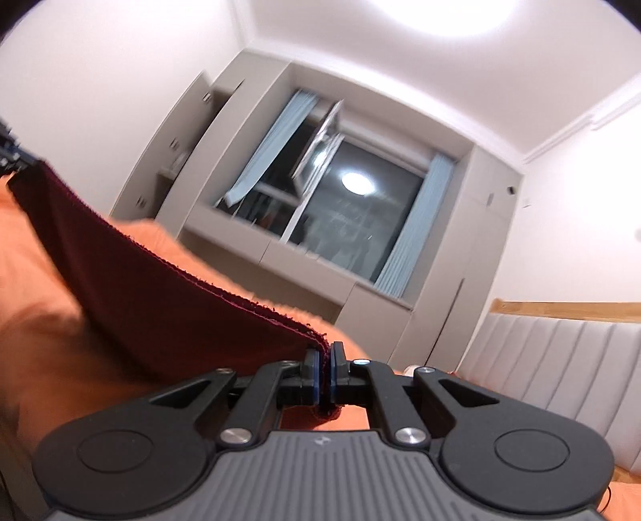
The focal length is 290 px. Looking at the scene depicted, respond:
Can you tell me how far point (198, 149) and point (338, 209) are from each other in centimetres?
149.1

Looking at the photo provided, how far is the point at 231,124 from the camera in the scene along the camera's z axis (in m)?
2.126

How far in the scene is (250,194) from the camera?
2771 mm

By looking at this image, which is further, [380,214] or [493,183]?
[380,214]

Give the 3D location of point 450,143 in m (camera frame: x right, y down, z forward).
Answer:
(1.173, -1.245, 2.373)

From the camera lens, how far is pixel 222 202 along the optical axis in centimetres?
224.1

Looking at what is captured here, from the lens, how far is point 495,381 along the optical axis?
3.825 ft

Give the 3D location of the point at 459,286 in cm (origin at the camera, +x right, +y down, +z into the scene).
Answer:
(102.1, 6.1, 208.0)

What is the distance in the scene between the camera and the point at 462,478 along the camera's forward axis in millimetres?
41

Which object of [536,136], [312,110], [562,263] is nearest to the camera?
[562,263]

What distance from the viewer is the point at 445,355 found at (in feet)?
6.694

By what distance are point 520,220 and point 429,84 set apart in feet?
4.543

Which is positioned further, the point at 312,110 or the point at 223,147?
the point at 312,110

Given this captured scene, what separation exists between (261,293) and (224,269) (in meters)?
0.356

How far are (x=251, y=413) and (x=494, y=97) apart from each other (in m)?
2.681

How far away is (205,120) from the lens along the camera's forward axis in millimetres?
2347

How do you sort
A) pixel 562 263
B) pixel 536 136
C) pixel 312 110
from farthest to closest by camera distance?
pixel 312 110, pixel 536 136, pixel 562 263

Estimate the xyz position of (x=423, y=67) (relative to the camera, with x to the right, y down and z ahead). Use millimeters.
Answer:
(819, -1732, 1896)

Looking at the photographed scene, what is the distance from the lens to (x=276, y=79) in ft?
7.122

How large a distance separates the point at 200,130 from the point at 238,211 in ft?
2.941

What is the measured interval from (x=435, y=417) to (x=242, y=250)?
2104 millimetres

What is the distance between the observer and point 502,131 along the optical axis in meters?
2.075
